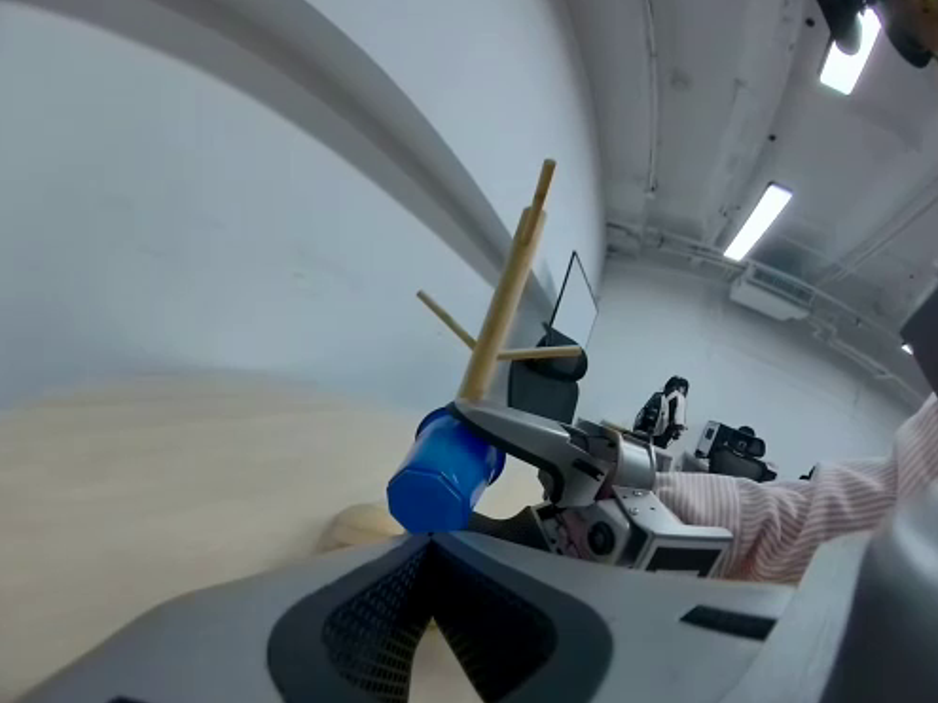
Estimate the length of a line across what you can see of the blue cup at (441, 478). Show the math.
True size ≈ 4.7 cm
Endpoints: (406, 456), (476, 501)
Size in the image = sqrt((476 - 406)^2 + (501 - 456)^2) = 83 px
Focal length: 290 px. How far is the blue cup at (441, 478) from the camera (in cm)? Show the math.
Distance from the camera = focal length * true size / size in the image = 290 * 4.7 / 83 = 16.4 cm
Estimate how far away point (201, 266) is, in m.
0.46
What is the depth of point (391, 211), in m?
0.79
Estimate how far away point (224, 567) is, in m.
0.17
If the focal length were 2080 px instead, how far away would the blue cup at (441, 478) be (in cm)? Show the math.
Distance from the camera = focal length * true size / size in the image = 2080 * 4.7 / 83 = 117.8 cm
